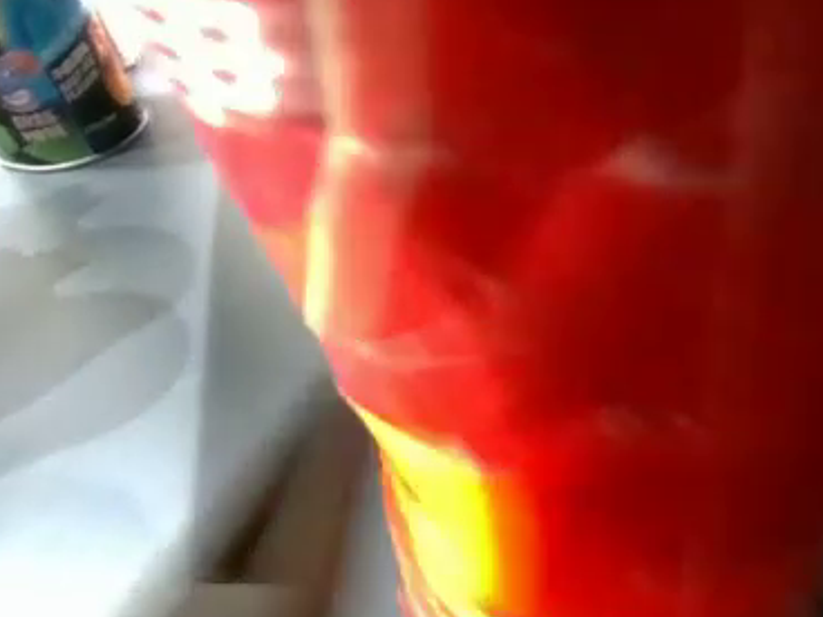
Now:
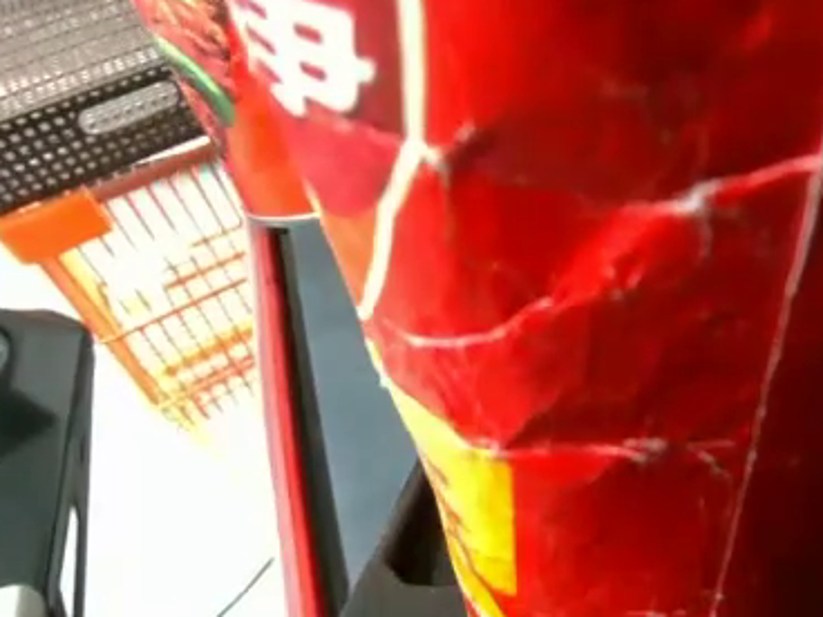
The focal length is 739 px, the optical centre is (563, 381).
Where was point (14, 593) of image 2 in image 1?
out of view
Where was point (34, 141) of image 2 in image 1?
out of view
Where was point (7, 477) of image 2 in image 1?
out of view
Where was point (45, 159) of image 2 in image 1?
out of view
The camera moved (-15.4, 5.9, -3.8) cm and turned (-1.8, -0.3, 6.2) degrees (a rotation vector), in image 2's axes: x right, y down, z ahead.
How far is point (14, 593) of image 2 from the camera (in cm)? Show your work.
Match in image 1: out of view, so can't triangulate
Depth ≈ 35.1 cm
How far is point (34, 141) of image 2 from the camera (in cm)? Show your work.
Match in image 1: out of view, so can't triangulate
Depth ≈ 55.6 cm
